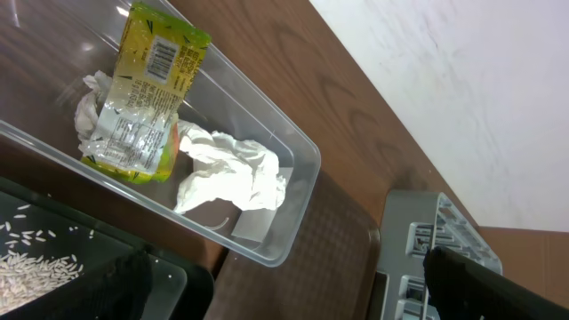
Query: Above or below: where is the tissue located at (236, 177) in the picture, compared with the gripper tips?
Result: above
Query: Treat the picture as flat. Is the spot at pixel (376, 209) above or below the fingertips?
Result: above
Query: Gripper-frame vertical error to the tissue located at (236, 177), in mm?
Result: down 68mm
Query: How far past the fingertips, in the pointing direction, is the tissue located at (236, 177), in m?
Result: around 0.178m
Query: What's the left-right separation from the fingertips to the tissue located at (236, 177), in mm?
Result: left 49mm
